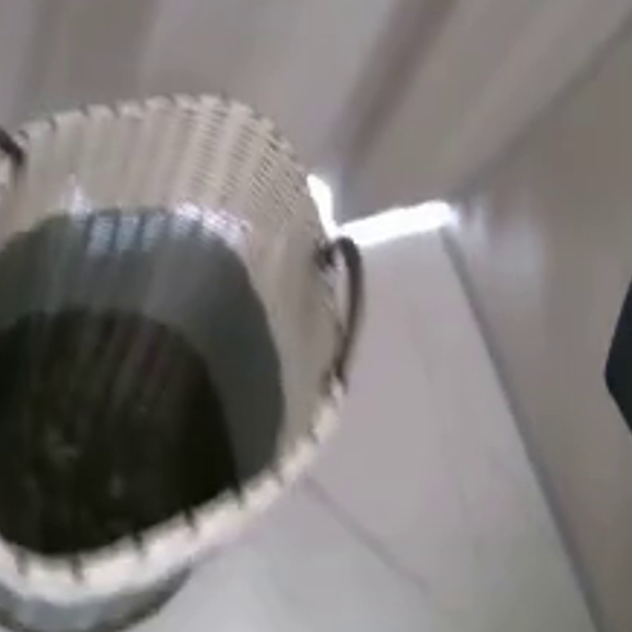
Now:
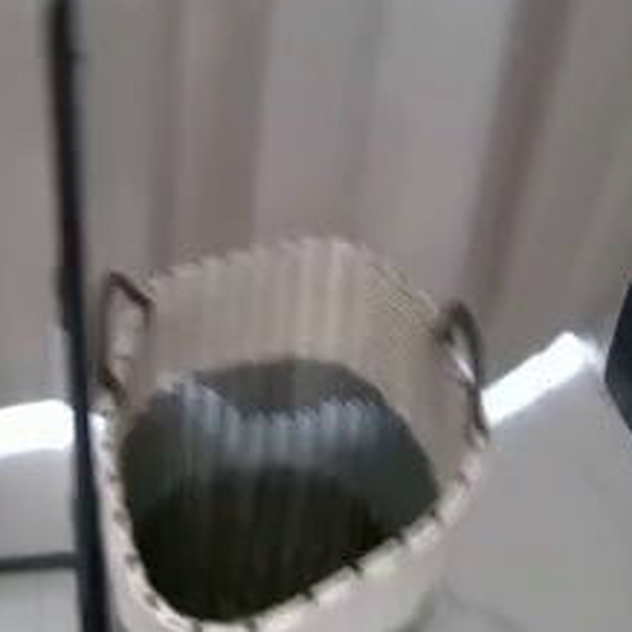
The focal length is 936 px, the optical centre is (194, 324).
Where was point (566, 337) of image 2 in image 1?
[434, 204]
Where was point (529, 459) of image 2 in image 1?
[371, 324]
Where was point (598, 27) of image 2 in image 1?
out of view
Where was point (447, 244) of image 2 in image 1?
[347, 90]
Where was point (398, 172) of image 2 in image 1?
[317, 8]
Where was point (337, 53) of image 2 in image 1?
out of view
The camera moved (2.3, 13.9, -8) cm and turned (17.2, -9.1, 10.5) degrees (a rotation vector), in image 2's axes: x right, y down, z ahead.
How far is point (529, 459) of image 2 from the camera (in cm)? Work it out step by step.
In image 1: (371, 324)
Lens distortion: small
With the camera's turn undone = (371, 324) rotated by (-17.2, 9.1, -10.5) degrees = (567, 569)
Shift in y = 569 - 459 = 110 px
Pixels from centre = 569 - 324 = 245 px
Depth = (focal length · move down - pixels from centre · move ahead) / shift = (936 · 13.9 - 245 · (-8)) / 110 = (13010.4 - (-1960)) / 110 = 14970.4 / 110 = 136.1 cm
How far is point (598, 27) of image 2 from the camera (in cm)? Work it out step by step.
In image 1: out of view, so can't triangulate
Depth ≈ 129.6 cm
